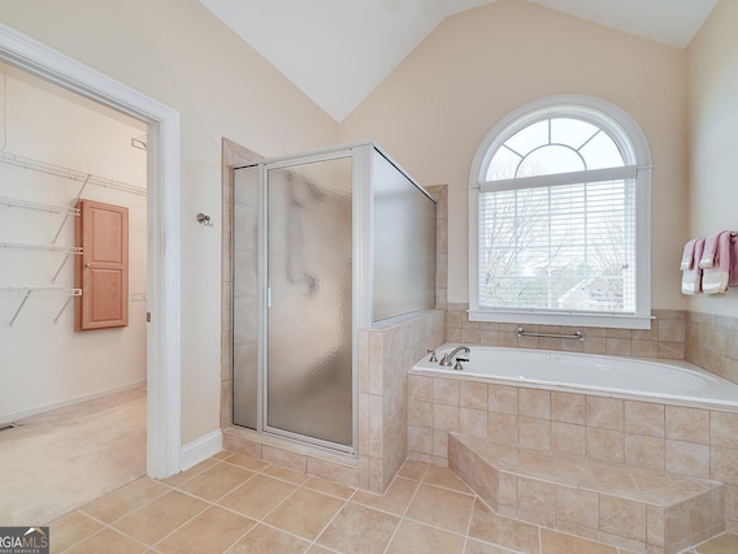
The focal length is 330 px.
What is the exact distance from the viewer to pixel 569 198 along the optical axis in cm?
262

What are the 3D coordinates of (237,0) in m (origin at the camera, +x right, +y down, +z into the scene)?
(-0.83, -1.76, 2.12)

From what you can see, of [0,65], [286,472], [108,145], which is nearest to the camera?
[286,472]

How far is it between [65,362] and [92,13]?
2.80 m

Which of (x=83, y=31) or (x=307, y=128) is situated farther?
(x=307, y=128)

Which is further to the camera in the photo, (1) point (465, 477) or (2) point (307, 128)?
(2) point (307, 128)

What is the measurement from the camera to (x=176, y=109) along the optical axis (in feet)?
6.31

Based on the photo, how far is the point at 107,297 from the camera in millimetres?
3289

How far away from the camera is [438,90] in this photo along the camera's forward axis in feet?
10.1

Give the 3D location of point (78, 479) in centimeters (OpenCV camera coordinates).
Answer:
(-160, 112, 189)

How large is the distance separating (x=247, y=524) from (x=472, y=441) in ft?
4.00

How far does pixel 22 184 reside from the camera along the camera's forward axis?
2747 millimetres

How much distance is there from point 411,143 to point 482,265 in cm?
138

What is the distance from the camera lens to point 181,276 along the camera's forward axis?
194cm

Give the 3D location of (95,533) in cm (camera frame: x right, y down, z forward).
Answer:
(-118, 112, 148)

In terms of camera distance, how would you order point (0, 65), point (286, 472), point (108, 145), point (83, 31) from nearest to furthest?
point (83, 31)
point (286, 472)
point (0, 65)
point (108, 145)

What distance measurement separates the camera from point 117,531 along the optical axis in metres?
1.49

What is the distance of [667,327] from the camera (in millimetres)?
2353

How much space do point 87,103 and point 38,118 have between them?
425 millimetres

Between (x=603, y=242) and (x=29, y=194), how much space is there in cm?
466

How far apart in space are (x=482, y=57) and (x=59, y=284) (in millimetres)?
4253

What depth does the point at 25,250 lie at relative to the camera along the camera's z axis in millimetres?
2773

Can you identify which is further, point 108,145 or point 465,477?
point 108,145
